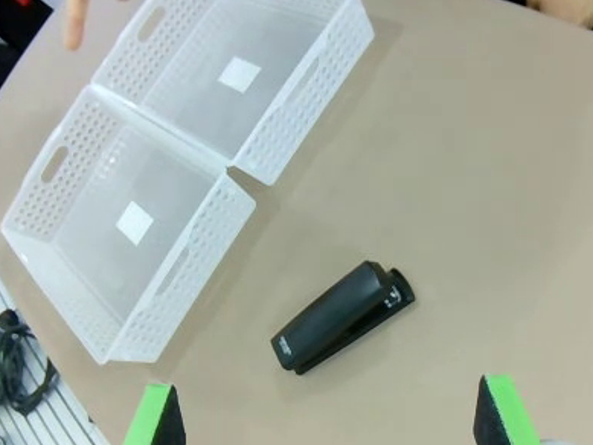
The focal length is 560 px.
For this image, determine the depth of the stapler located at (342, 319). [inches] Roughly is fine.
Looks like 17 inches.
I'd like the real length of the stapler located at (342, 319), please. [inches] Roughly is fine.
Best guess, 5 inches.
